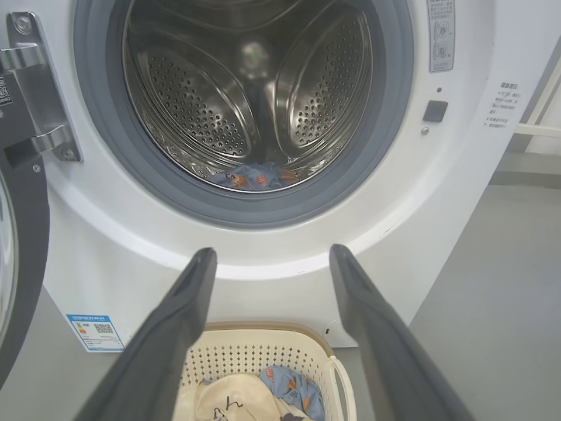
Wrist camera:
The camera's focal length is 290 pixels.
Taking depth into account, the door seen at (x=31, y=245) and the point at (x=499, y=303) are 0.869 m apart.
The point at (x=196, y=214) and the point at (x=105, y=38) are 0.199 m apart.
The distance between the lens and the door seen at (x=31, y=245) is 0.254 m.
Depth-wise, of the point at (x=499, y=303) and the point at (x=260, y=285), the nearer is the point at (x=260, y=285).
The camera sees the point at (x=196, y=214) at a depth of 0.355 m.
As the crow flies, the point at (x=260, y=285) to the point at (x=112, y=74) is 0.309 m.
